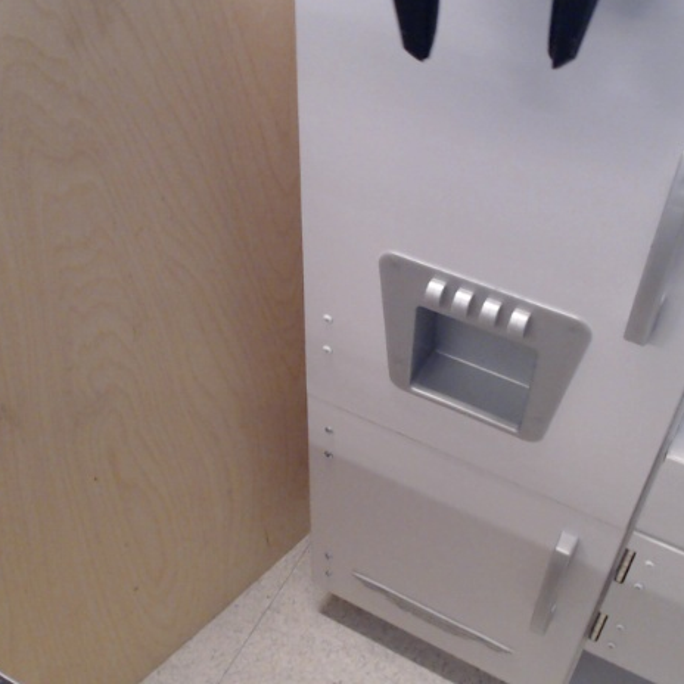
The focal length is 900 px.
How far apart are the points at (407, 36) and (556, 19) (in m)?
0.059
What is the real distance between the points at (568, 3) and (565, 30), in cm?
1.1
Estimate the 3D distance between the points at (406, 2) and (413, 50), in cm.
2.2
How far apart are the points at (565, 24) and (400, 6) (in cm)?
6.4
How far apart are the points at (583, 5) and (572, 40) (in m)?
0.016
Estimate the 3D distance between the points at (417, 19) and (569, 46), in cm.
6.1
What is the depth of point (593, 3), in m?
0.339
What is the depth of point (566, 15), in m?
0.344
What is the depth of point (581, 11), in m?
0.341
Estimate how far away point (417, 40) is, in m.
0.366
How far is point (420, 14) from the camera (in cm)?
35.7
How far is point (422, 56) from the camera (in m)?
0.372
